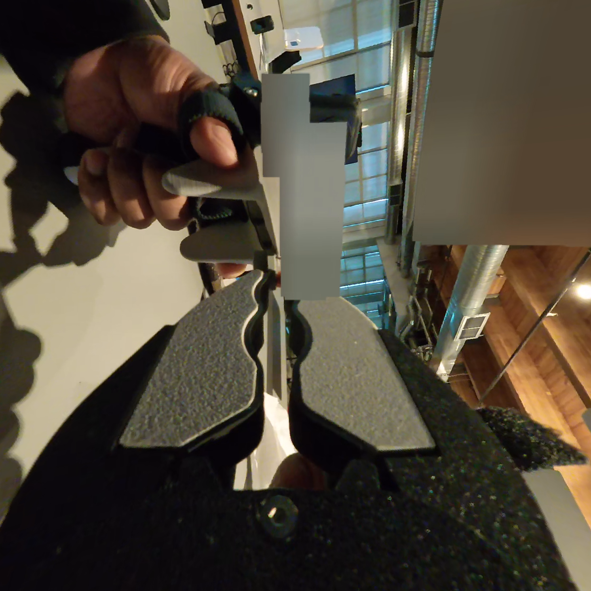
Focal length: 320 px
Of the two, the spot at pixel (299,35) and the spot at pixel (266,479), the farther is the spot at pixel (299,35).
Looking at the spot at pixel (359,504) and the spot at pixel (399,356), what sits nearer the lens is the spot at pixel (359,504).
Of the two, the spot at pixel (257,31) and the spot at pixel (161,219), the farther is the spot at pixel (257,31).
The spot at pixel (30,283) sits 16 cm from the camera.
The Euclidean distance from the spot at pixel (359,504) to the spot at pixel (30,283) measures 19 cm.
distance from the spot at pixel (266,479) to the spot at pixel (299,35) is roughly 244 cm
